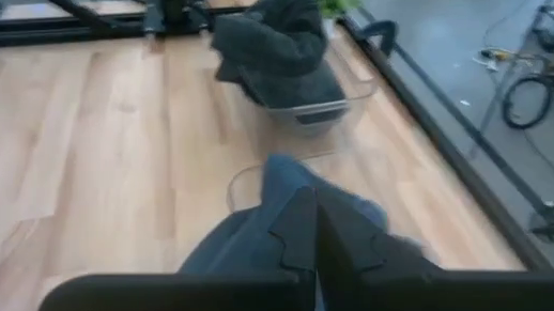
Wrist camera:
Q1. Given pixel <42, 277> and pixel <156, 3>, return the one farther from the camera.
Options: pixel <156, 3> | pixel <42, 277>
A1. pixel <156, 3>

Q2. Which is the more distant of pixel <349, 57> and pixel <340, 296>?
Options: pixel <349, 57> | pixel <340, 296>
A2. pixel <349, 57>

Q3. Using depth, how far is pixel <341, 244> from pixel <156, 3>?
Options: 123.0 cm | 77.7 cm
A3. 77.7 cm

